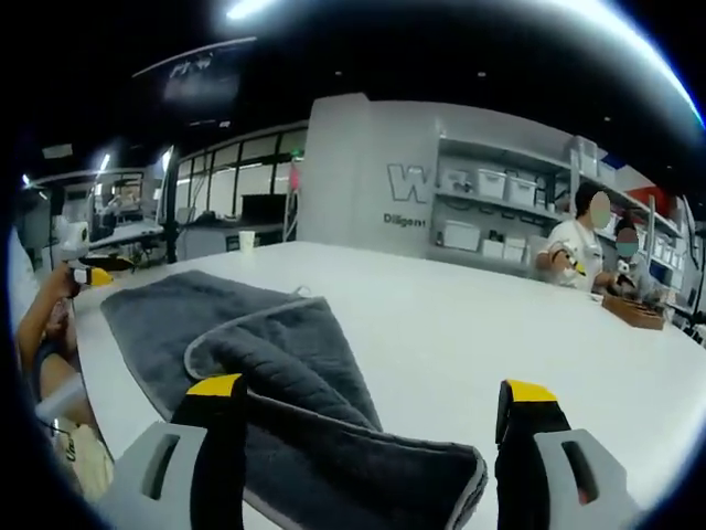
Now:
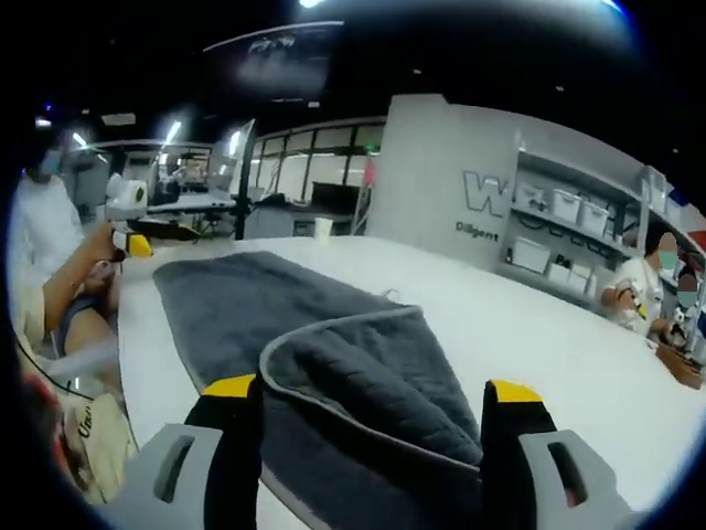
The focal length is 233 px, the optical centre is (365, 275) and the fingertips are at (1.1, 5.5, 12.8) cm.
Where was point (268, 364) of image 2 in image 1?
[191, 361]
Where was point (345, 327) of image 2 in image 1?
[252, 322]
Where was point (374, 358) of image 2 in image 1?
[277, 346]
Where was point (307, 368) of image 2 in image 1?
[221, 361]
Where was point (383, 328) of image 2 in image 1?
[287, 320]
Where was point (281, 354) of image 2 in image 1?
[200, 352]
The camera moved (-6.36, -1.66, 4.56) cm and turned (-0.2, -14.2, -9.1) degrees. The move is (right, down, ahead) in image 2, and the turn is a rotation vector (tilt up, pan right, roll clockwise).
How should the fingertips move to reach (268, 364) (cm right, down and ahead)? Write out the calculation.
Match in image 1: (191, 361)
Lens distortion: too large to triangulate
Depth: about 19.4 cm
Right of the camera: about -9.1 cm
Down from the camera: about 8.4 cm
Offset = (right, down, depth) - fingertips = (-9.1, 8.4, 19.4) - (1.1, 5.5, 12.8) = (-10.2, 2.9, 6.6) cm
If I closed now, would that point be between the fingertips? no
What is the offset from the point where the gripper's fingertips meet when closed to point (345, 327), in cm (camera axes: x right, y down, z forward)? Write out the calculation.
Match in image 1: (252, 322)
Lens distortion: too large to triangulate
Depth: about 26.6 cm
Right of the camera = (x - centre x) * depth / focal length = (345 - 365) * 26.6 / 233 = -2.3 cm
Down from the camera = (y - centre y) * depth / focal length = (327 - 275) * 26.6 / 233 = 5.9 cm
Offset = (right, down, depth) - fingertips = (-2.3, 5.9, 26.6) - (1.1, 5.5, 12.8) = (-3.4, 0.4, 13.8) cm
If I closed now, would that point be between the fingertips? no
